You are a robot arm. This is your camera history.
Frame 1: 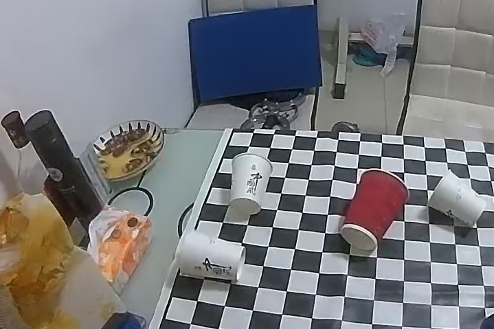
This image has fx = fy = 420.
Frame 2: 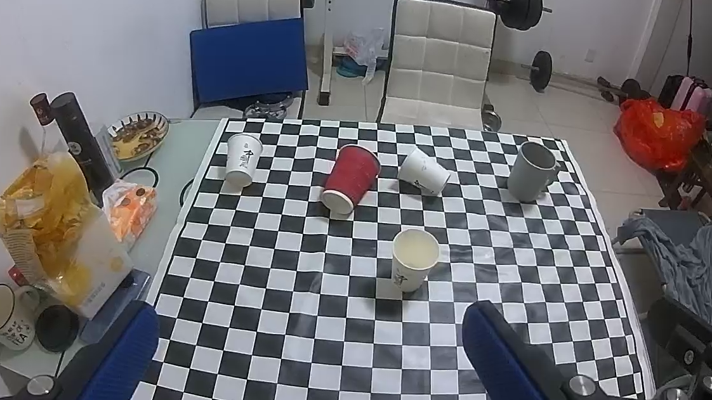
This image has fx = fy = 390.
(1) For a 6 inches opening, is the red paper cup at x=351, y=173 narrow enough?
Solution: Yep
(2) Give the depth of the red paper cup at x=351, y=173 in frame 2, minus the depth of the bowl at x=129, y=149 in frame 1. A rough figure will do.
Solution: -6 inches
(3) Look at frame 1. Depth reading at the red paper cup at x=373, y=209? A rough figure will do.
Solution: ~26 inches
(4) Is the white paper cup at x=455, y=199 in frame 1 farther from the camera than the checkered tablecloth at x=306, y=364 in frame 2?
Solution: Yep
